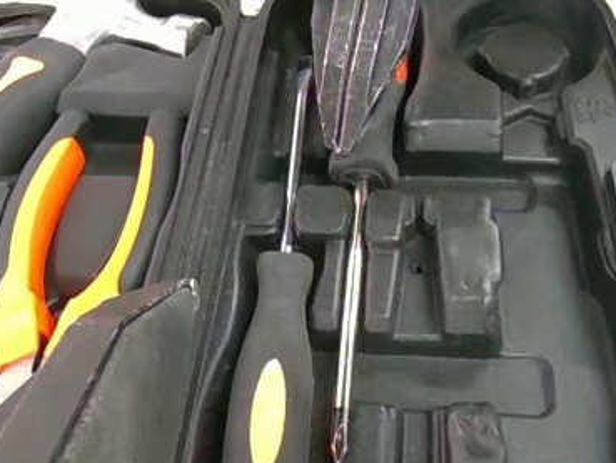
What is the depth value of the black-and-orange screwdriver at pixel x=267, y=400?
About 6.9in.
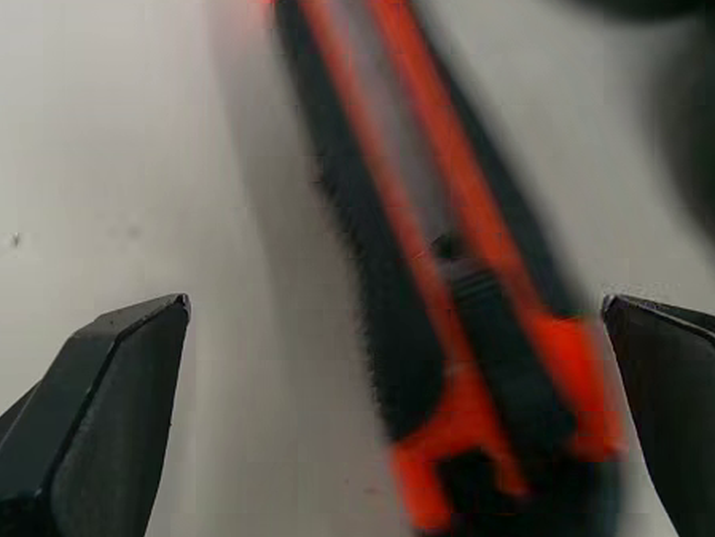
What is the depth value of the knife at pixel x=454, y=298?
About 4.1in.
